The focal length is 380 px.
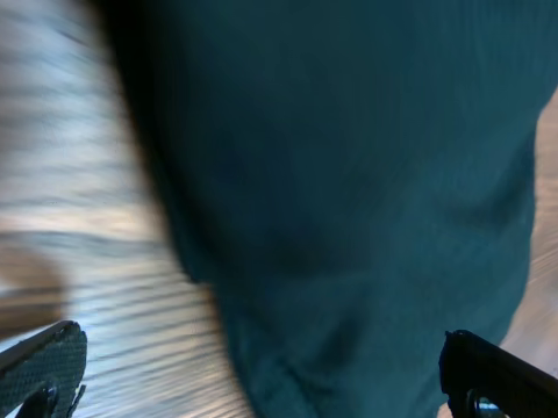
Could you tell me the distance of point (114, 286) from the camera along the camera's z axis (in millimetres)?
108

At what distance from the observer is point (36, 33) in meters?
0.081

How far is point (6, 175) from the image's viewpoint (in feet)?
0.278

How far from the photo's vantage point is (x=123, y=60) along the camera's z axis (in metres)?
0.093

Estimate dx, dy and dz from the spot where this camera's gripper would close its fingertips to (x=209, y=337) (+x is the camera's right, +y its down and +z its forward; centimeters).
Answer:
(-2.1, 1.2, 4.0)

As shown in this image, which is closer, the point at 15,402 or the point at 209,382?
the point at 15,402

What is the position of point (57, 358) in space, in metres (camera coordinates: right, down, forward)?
(-0.049, 0.033, 0.081)

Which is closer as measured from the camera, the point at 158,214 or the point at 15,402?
the point at 15,402

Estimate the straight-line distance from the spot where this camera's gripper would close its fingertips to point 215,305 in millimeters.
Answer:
42

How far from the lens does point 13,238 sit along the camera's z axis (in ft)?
0.291

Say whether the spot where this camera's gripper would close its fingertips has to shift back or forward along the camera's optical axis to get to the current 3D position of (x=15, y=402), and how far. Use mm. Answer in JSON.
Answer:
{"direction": "back", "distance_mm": 27}

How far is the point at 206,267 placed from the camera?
12.0 centimetres

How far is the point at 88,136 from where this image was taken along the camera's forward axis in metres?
0.093

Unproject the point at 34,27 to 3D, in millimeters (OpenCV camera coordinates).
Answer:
(-54, -40, 80)

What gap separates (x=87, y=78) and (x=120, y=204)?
1.31 inches

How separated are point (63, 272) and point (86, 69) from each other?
0.172 ft

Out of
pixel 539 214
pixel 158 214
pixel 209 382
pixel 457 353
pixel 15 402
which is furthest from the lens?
pixel 539 214

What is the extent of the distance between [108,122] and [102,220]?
2.6cm

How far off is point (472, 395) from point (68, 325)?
0.307 feet

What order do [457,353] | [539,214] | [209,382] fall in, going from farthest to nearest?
[539,214] → [209,382] → [457,353]

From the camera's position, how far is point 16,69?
80 mm

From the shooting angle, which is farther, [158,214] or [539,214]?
[539,214]

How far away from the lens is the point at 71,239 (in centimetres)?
9.7

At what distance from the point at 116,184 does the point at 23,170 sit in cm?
2.2

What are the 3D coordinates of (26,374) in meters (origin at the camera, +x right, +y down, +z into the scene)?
(-0.049, 0.032, 0.071)

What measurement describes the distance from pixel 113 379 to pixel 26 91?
0.087m

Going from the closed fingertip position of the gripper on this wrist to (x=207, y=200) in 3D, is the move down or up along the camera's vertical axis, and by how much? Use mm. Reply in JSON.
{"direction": "up", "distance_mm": 36}
